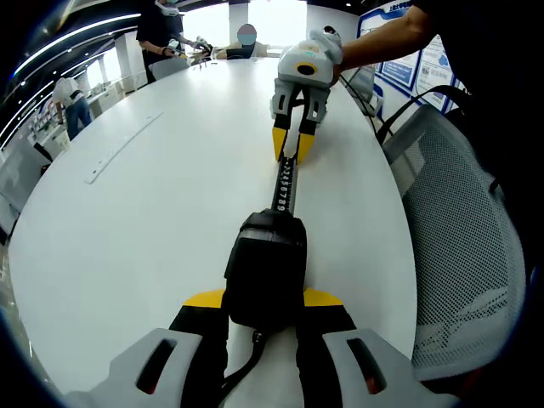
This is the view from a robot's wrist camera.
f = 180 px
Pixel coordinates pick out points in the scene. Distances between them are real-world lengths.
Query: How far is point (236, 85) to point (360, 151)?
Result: 53.2 cm
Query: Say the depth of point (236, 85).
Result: 56.8 cm
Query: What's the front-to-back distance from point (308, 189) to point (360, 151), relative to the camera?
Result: 7.2 cm
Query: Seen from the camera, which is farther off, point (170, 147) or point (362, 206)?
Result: point (170, 147)
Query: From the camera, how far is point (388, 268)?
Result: 17.8 cm
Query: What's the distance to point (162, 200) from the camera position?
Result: 22.4 cm
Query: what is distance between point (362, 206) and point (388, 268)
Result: 9.6 cm
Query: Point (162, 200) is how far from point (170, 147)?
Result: 14.0 cm
